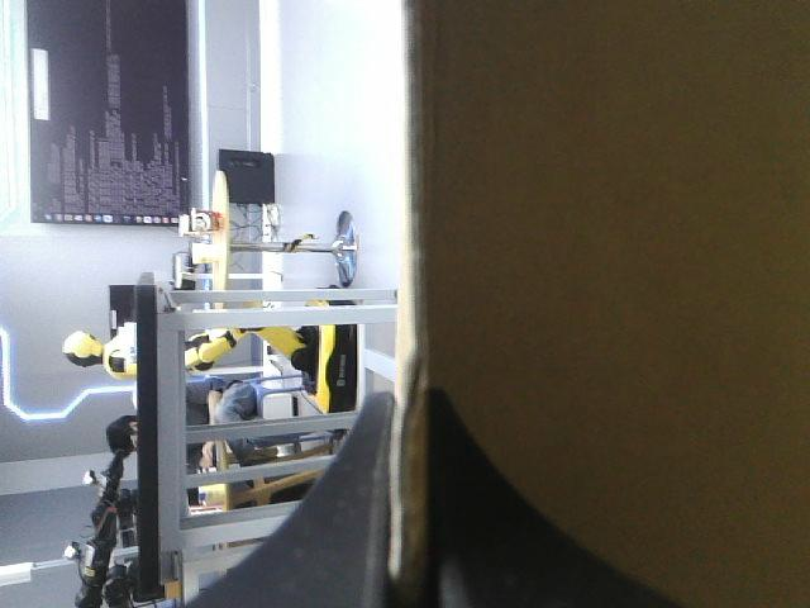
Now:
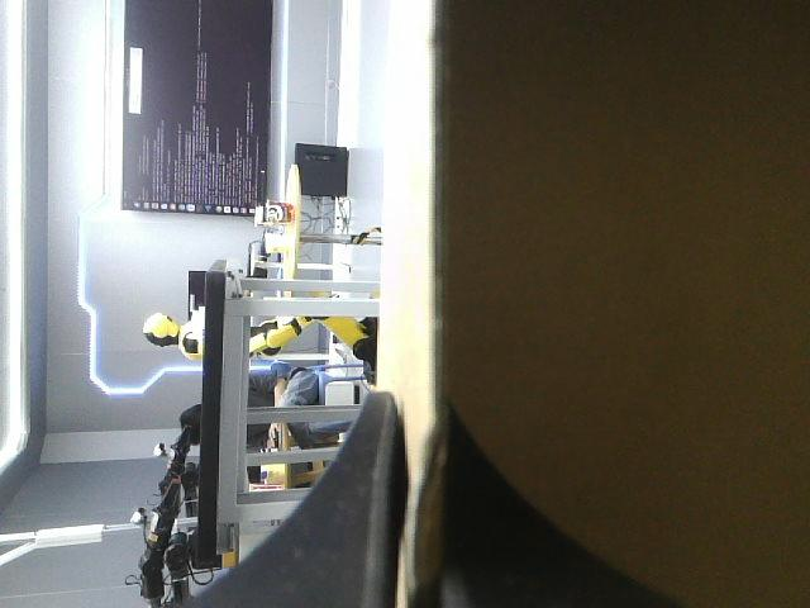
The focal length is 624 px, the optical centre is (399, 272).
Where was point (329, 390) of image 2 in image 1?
[267, 403]
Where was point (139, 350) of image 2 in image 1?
[59, 372]
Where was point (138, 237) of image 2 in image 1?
[51, 252]
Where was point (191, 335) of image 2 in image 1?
[118, 353]
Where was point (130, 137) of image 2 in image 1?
[38, 145]
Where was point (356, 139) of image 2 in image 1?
[280, 145]
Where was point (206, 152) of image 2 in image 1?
[122, 160]
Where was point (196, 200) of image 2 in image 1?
[114, 211]
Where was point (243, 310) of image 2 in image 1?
[177, 324]
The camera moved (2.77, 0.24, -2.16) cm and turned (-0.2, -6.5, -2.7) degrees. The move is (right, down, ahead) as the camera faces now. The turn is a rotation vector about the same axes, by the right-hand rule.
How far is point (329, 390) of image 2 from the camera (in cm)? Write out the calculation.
Same point in image 1: (267, 403)
Lens distortion: small
Without the rotation = (267, 403) rotated by (0.2, 6.5, 2.7) degrees = (334, 394)
Shift in x = 334 - 329 = 5 px, too small to triangulate
Estimated depth ≈ 301.6 cm
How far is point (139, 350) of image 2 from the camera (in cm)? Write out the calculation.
Same point in image 1: (59, 372)
Lens distortion: small
Without the rotation = (59, 372) rotated by (0.2, 6.5, 2.7) degrees = (142, 351)
Shift in x = 142 - 139 = 3 px, too small to triangulate
Estimated depth ≈ 389.1 cm
